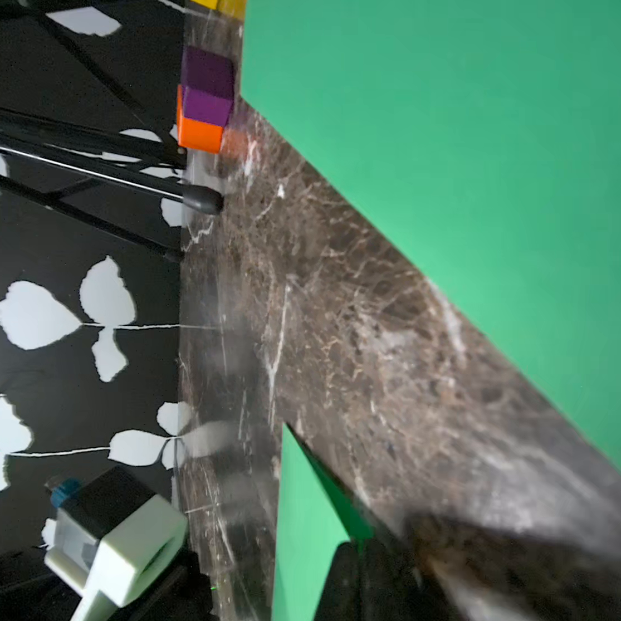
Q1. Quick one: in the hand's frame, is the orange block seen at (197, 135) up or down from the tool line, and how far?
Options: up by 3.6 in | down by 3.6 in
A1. up by 3.6 in

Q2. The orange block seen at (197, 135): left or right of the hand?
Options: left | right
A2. left

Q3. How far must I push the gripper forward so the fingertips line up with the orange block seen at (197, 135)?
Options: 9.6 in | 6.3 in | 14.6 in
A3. 9.6 in

